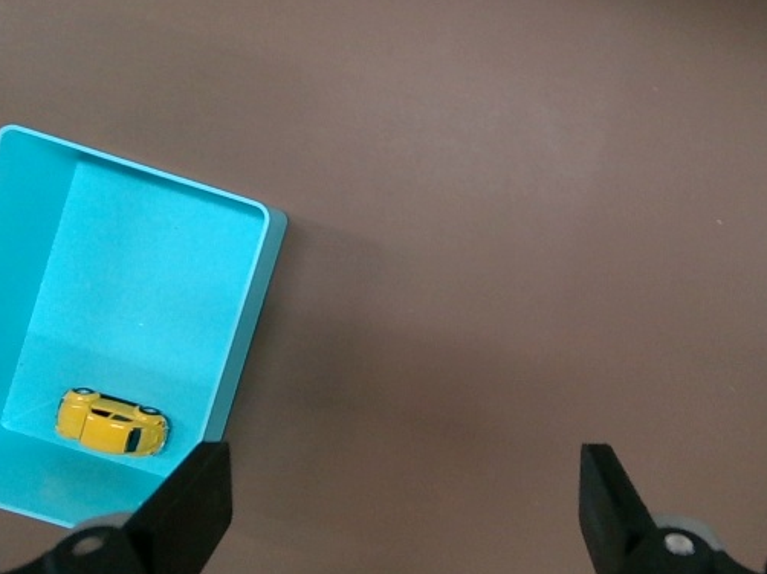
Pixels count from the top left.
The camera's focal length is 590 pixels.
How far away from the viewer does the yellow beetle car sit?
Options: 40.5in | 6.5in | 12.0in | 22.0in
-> 22.0in
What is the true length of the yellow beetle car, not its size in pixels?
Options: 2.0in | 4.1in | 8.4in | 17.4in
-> 4.1in
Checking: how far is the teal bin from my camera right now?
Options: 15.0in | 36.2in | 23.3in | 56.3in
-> 23.3in
